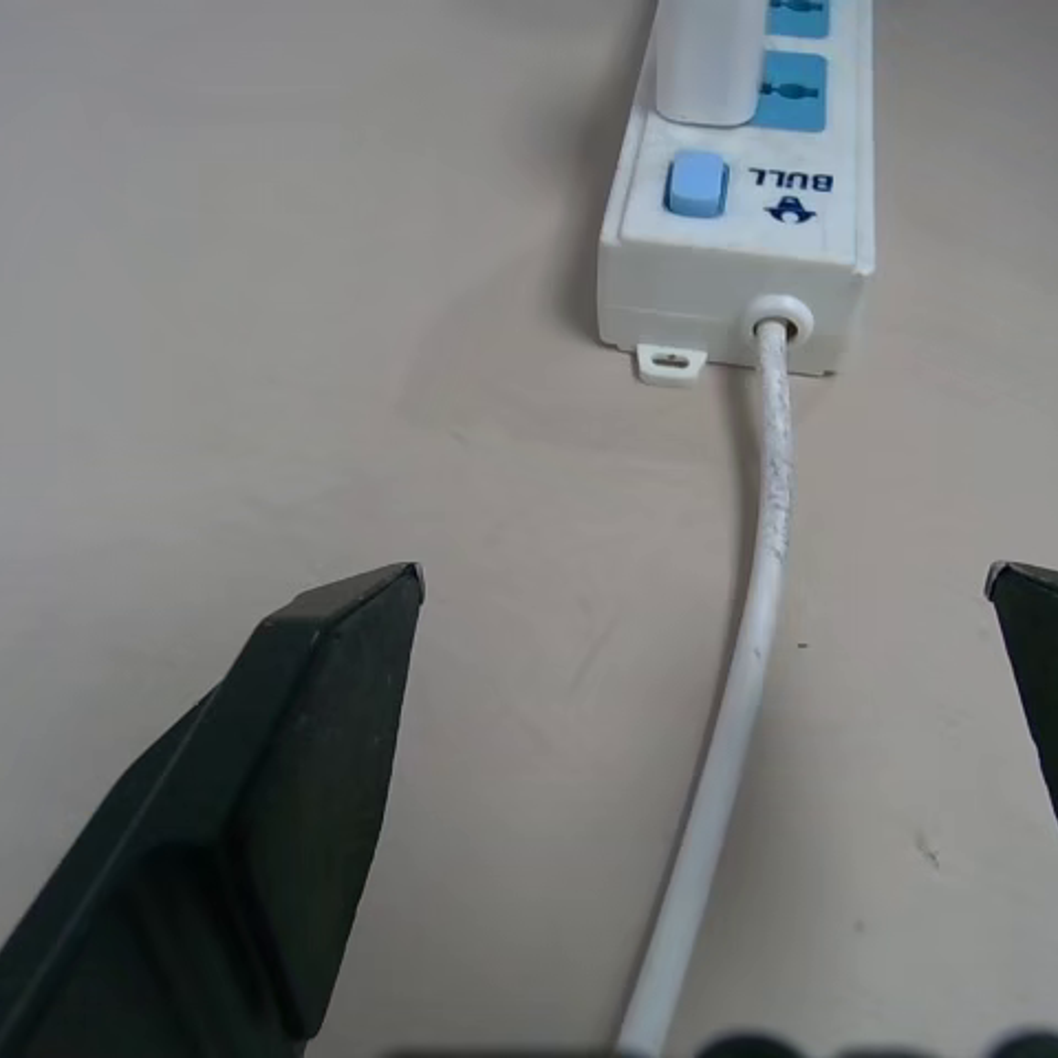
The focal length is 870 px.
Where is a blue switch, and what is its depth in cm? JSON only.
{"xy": [697, 186], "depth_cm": 17.6}
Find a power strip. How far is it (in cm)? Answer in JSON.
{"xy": [741, 225], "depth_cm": 17.6}
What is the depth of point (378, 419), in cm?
19.3
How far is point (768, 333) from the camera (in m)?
0.183
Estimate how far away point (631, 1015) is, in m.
0.131
